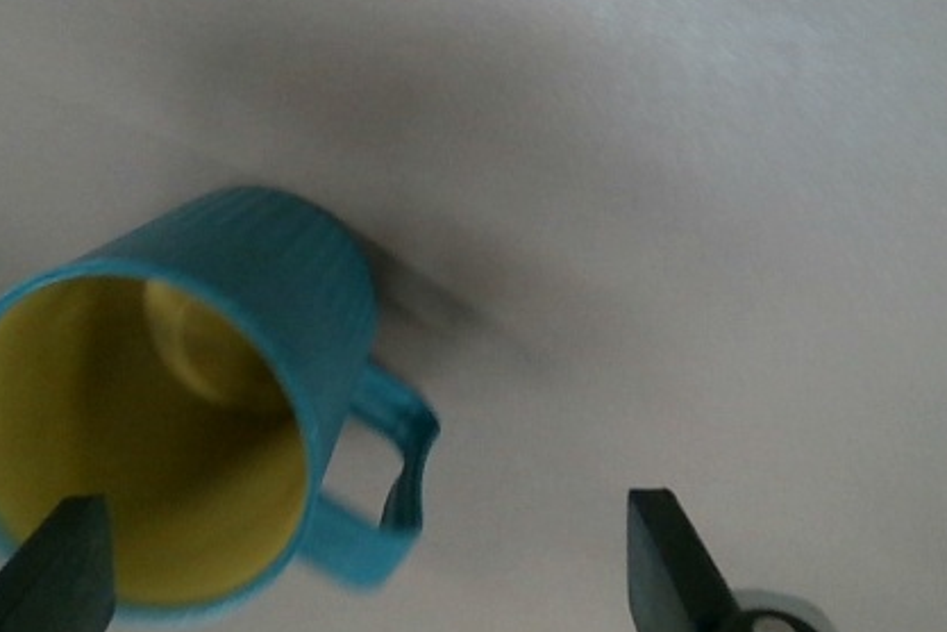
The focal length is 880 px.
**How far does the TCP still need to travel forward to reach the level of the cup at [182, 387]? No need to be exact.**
11 cm.

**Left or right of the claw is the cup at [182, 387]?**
Easy: left.

